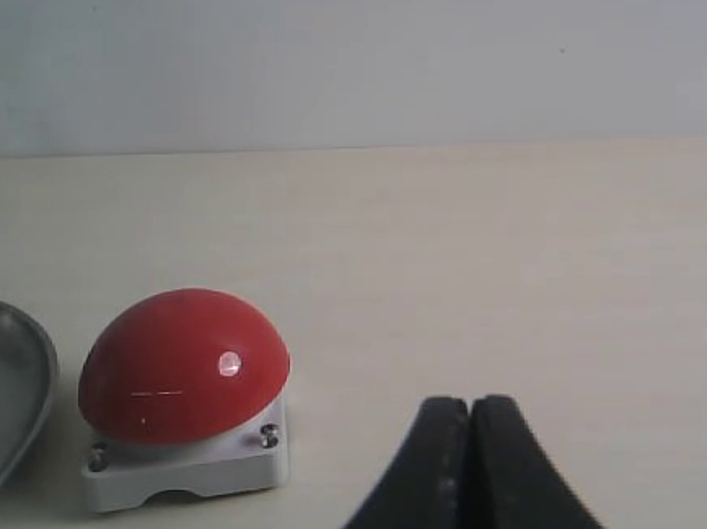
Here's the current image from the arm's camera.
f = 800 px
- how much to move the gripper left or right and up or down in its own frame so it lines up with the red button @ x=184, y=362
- 116 mm to the left and 98 mm down
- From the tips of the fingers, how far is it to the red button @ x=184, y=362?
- 253 mm
